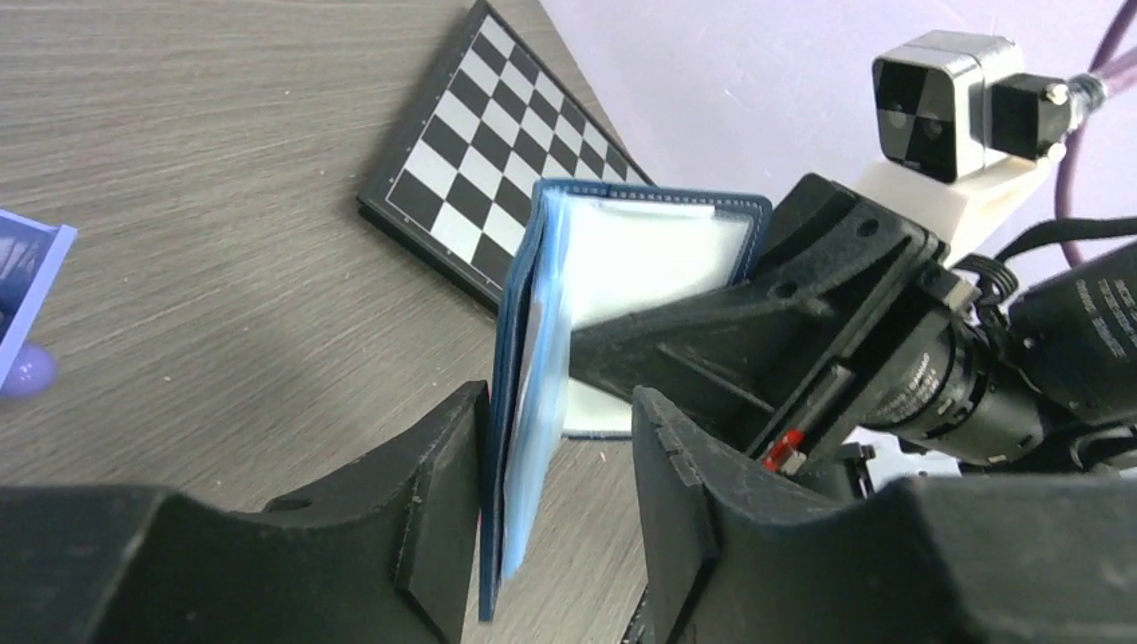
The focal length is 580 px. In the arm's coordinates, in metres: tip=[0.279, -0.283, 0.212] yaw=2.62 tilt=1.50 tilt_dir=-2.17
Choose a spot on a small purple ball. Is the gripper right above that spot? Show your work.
Small purple ball: pixel (30, 381)
Going straight down, the gripper lands at: (257, 535)
Gap right in the picture ≈ -0.100 m
Gap up in the picture ≈ 0.026 m
Picture right, in the arm's axes = (cos(yaw), sin(yaw)) = (cos(2.62), sin(2.62)) = (-0.867, 0.498)
Picture up, in the arm's axes = (-sin(yaw), cos(yaw)) = (-0.498, -0.867)
Move = gap right × picture right + gap up × picture up = -0.100 × (-0.867, 0.498) + 0.026 × (-0.498, -0.867) = (0.074, -0.072) m
Goal = tip + move = (0.279, -0.283) + (0.074, -0.072) = (0.353, -0.355) m
Length of the move = √(0.074² + (-0.072)²) = 0.103 m
Lined up (within 0.02 m)? 0.103 ≥ 0.02, so no
